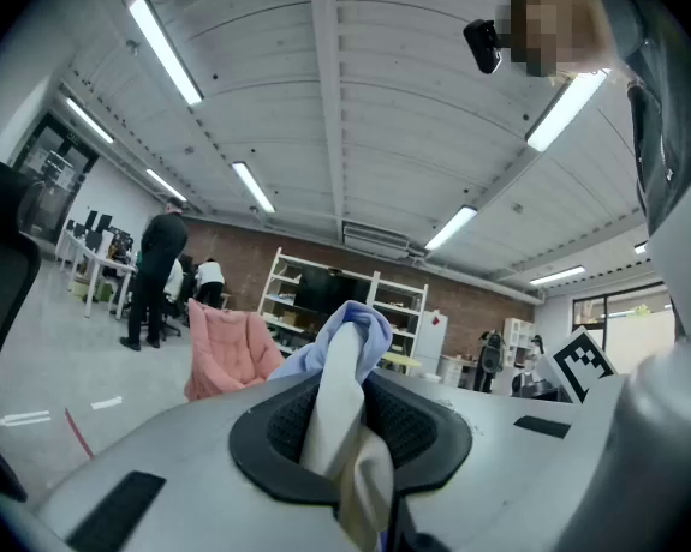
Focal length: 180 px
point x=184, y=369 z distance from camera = 1.44 m
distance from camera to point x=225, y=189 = 3.29 m
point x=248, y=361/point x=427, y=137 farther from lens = Point x=427, y=137
